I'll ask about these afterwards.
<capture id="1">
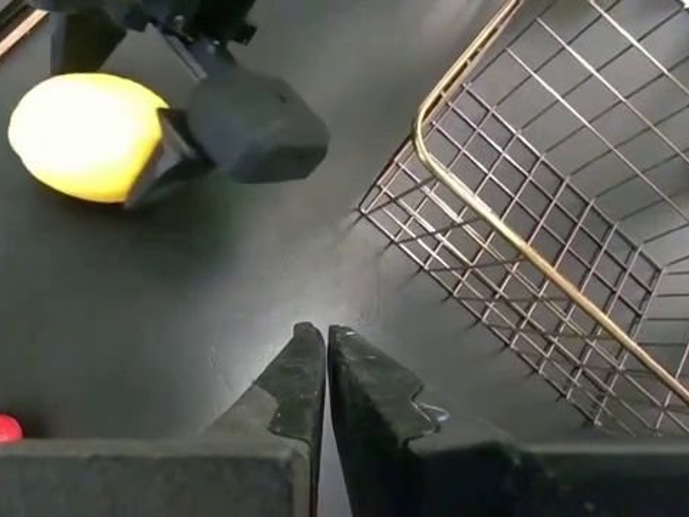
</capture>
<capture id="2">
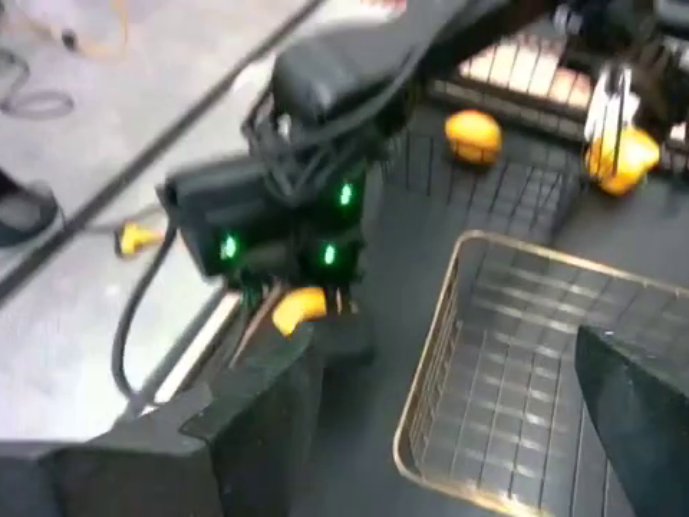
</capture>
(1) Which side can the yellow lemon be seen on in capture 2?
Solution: right
